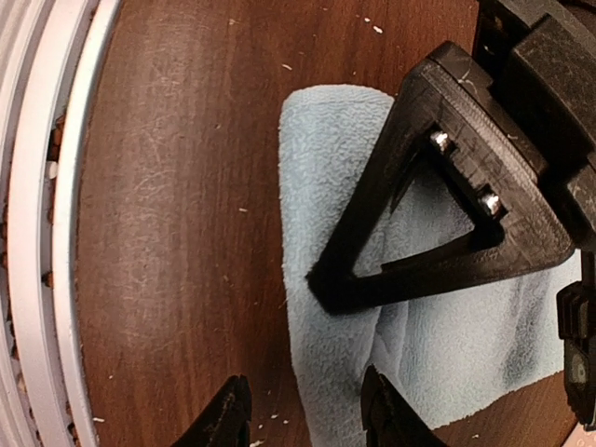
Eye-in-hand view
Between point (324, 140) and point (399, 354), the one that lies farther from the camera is point (399, 354).
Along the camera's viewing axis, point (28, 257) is 10.8 centimeters out.
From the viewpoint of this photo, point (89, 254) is 11.5 centimeters away.
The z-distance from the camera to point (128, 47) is 11.2 centimeters.
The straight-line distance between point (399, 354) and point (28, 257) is 17.9 centimeters.
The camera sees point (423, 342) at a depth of 13.5 centimeters.
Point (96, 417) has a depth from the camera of 11.9 centimeters.
